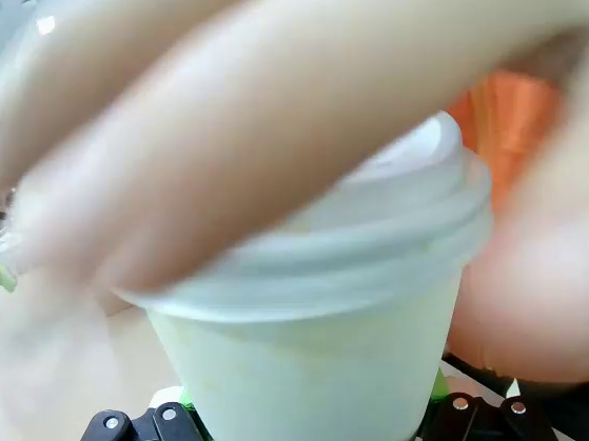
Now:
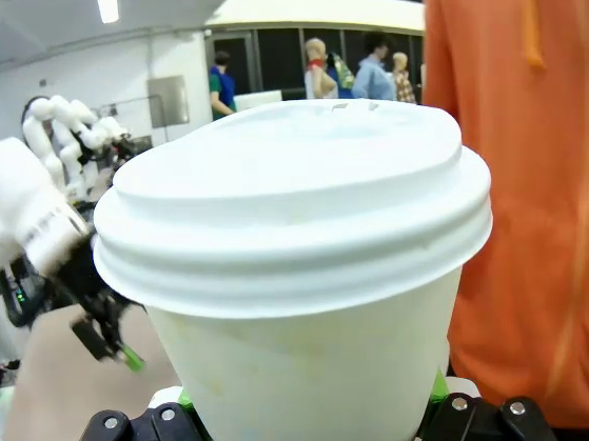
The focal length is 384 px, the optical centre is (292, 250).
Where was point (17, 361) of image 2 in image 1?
hidden
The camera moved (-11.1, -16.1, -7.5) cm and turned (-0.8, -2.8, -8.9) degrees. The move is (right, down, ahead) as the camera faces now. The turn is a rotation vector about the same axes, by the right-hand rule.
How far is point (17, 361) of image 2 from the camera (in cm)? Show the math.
Same point in image 1: hidden, so can't triangulate
Depth by eye ≈ 194.1 cm
